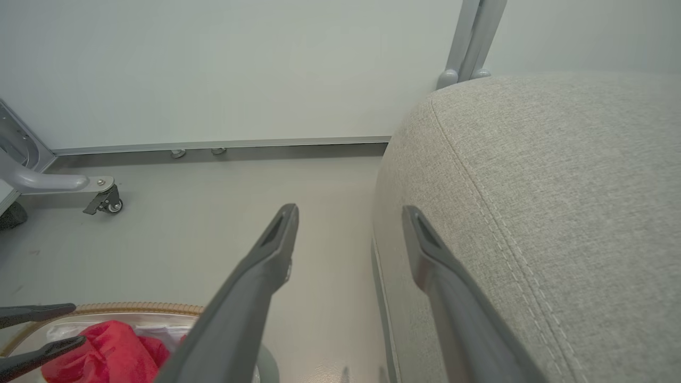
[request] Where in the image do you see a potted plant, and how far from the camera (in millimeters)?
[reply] no potted plant in this image
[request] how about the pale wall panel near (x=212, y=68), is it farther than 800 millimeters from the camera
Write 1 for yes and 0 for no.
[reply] 0
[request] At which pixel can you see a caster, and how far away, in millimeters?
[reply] (x=106, y=201), 544 millimeters
